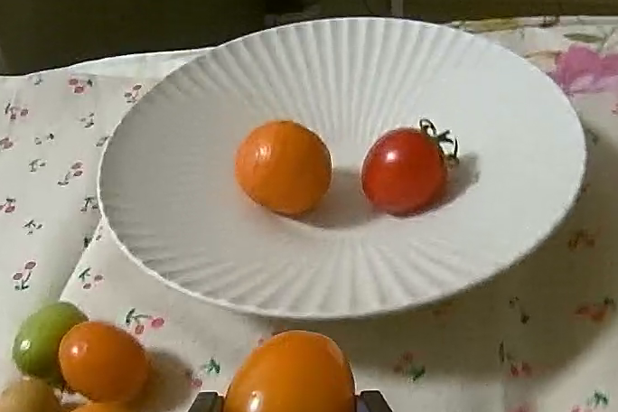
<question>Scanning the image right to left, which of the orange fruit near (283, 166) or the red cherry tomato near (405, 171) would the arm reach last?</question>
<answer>the orange fruit</answer>
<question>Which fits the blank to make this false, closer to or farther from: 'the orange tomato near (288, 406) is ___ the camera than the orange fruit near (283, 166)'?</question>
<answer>farther from</answer>
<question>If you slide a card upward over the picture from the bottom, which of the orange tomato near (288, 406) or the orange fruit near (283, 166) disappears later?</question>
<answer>the orange fruit</answer>
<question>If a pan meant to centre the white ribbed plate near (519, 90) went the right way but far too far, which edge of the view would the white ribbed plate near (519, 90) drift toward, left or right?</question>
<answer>left</answer>
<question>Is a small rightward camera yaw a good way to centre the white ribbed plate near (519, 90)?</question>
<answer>yes</answer>
